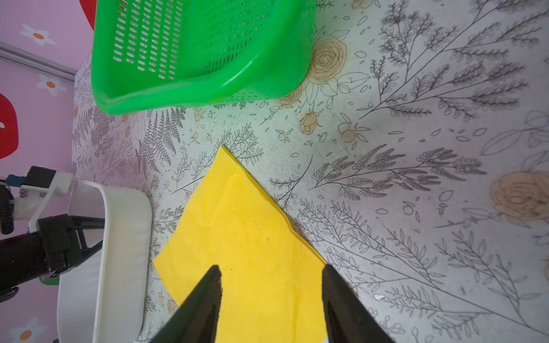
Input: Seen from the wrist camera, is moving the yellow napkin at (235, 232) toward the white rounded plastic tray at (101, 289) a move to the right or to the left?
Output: left
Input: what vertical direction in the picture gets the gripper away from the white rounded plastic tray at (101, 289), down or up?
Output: up
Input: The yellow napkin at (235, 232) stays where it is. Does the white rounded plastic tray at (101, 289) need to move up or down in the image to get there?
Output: up
